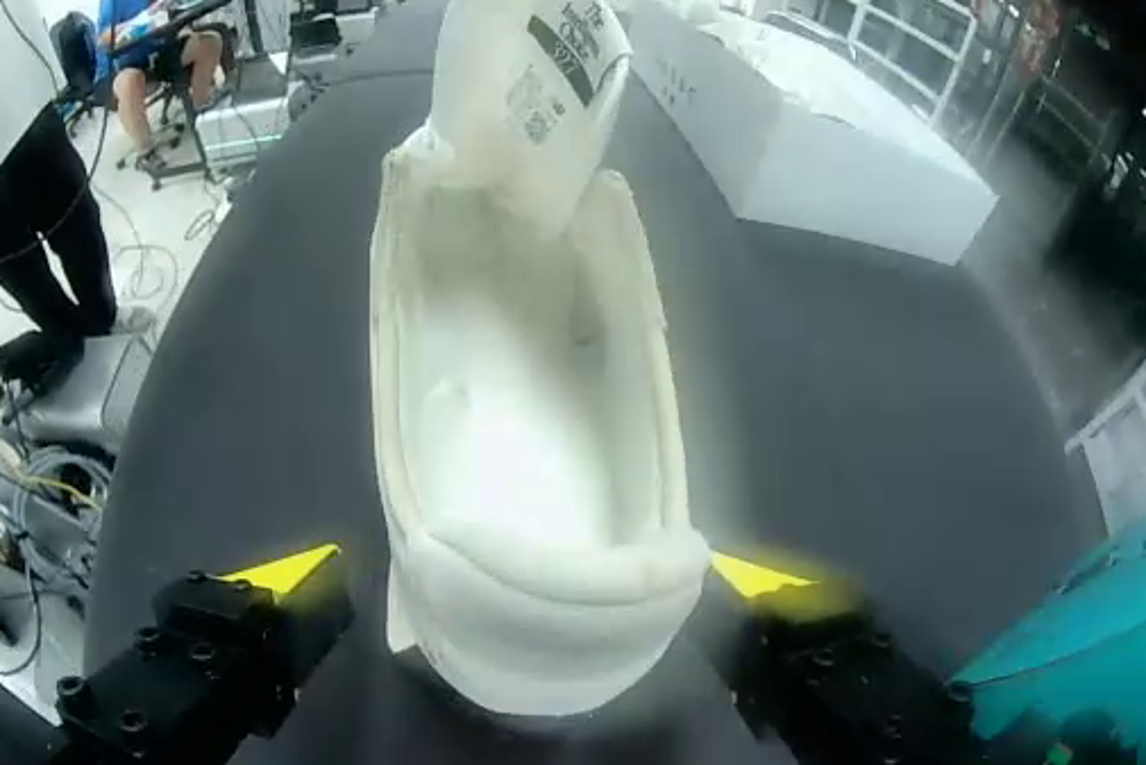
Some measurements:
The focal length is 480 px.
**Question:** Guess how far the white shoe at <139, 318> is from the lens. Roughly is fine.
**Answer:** 113cm

